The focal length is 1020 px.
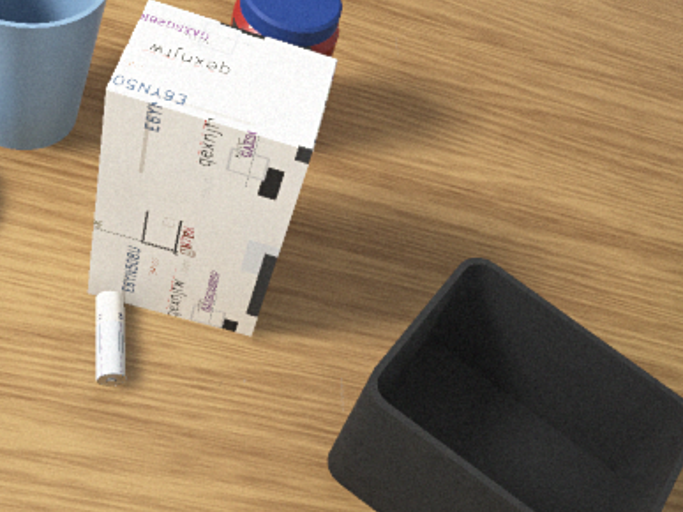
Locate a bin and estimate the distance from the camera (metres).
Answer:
(521, 433), 0.591 metres

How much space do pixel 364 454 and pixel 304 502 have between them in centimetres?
4.8

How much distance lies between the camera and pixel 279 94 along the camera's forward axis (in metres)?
0.473

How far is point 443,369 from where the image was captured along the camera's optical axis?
604 mm

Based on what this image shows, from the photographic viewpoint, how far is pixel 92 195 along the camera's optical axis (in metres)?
0.621

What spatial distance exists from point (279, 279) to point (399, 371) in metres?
0.091

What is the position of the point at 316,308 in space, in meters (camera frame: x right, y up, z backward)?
(-0.014, -0.030, -0.612)

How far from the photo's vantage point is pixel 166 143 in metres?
0.473

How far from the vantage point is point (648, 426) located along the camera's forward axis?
1.797ft

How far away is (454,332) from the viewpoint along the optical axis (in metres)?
0.597

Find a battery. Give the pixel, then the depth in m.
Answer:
(110, 338), 0.555 m

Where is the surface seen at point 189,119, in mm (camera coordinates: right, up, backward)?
(-66, 60, -457)

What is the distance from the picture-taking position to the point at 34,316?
1.866 feet

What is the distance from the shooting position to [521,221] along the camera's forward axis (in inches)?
27.10
